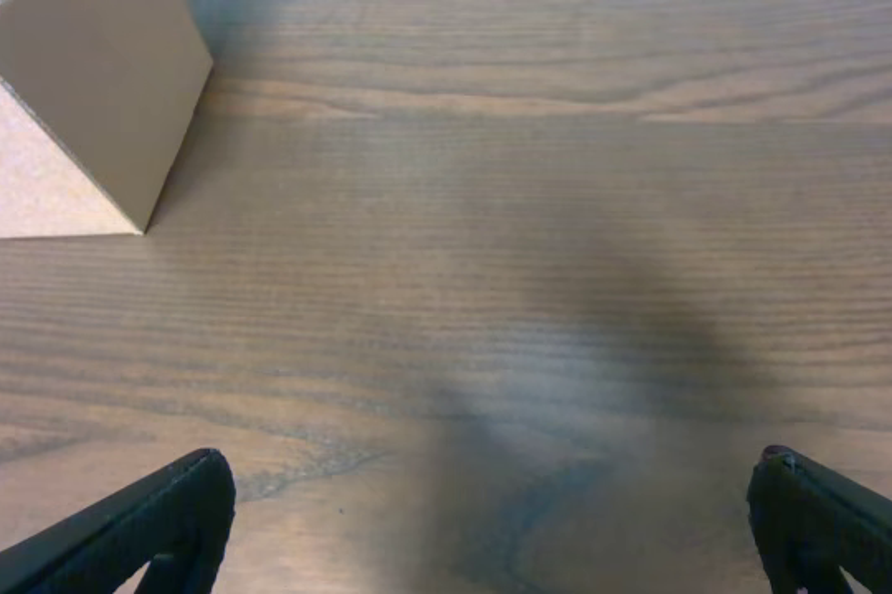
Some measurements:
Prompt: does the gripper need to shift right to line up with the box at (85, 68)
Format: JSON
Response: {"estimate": false}

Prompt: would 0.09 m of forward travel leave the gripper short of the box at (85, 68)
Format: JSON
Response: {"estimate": true}

